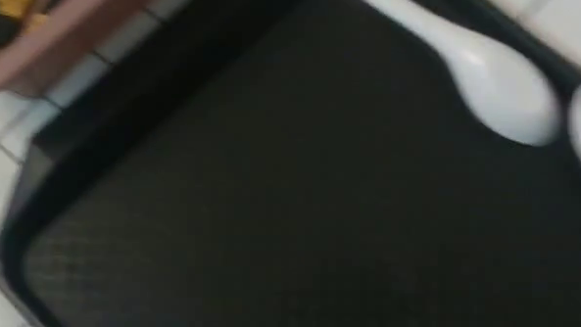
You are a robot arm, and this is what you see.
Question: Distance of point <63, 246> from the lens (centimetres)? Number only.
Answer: 50.5

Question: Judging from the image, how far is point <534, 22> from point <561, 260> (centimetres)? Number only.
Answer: 14.1

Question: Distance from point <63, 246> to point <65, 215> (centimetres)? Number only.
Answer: 1.9

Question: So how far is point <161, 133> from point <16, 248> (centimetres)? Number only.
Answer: 10.8

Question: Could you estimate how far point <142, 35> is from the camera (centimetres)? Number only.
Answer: 52.9

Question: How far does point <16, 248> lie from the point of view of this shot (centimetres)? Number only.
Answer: 49.9

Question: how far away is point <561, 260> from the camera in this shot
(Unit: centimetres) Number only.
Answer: 48.3

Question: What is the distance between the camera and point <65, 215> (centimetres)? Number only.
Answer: 51.1

